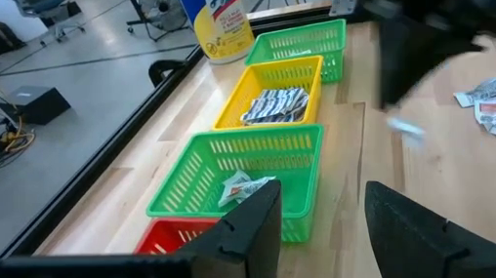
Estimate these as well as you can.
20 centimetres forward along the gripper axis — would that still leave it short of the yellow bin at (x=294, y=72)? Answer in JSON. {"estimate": true}
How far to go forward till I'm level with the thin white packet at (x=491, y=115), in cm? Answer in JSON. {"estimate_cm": 24.2}
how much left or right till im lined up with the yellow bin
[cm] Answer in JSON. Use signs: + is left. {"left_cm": 1.4}
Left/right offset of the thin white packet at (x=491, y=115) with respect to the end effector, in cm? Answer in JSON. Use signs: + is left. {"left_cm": -20.7}
